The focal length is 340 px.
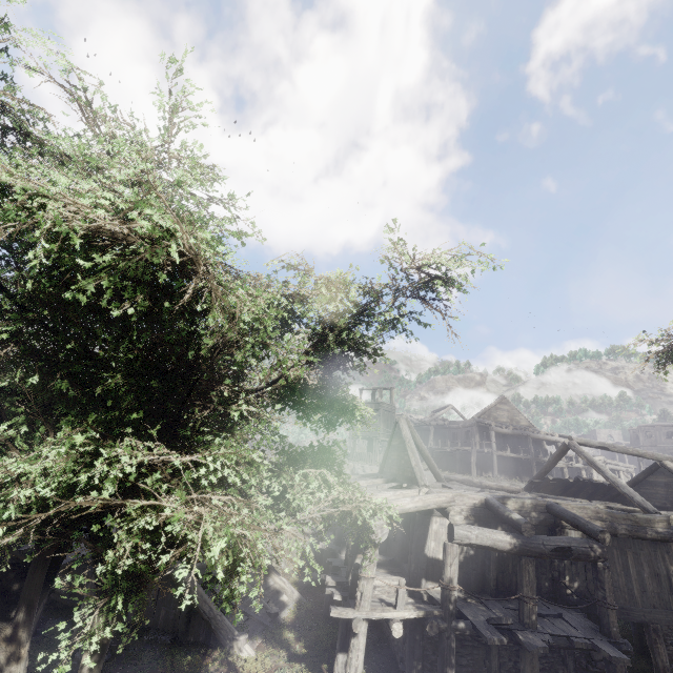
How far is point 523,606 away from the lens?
9422mm

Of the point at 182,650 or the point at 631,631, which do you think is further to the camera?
the point at 631,631

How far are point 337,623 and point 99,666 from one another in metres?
10.3

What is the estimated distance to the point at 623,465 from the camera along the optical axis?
126 feet

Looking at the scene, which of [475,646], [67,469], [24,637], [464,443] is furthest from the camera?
[464,443]

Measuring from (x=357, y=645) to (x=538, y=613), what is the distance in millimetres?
5633

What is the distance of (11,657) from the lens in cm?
546

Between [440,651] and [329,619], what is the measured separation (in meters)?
7.56

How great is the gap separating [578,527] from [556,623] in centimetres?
279

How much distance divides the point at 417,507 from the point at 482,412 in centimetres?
2858

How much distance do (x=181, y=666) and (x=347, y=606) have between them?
19.0ft

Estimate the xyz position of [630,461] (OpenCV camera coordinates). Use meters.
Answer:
(58.68, 24.88, 67.19)

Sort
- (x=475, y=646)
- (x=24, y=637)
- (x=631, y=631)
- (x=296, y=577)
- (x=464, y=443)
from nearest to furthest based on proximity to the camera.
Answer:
(x=24, y=637)
(x=475, y=646)
(x=631, y=631)
(x=296, y=577)
(x=464, y=443)

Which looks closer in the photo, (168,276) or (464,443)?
(168,276)

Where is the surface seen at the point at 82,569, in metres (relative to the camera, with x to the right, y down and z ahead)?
(-9.21, 8.45, 12.20)

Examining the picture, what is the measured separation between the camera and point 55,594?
14508mm

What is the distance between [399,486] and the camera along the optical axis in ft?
45.1

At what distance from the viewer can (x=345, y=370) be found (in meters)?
7.50

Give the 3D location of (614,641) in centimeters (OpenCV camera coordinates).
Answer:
(752, 826, 910)

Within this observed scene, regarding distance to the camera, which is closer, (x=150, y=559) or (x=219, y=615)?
(x=150, y=559)

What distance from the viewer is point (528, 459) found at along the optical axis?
108ft

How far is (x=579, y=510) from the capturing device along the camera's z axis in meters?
12.5

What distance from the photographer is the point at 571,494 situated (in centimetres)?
2084
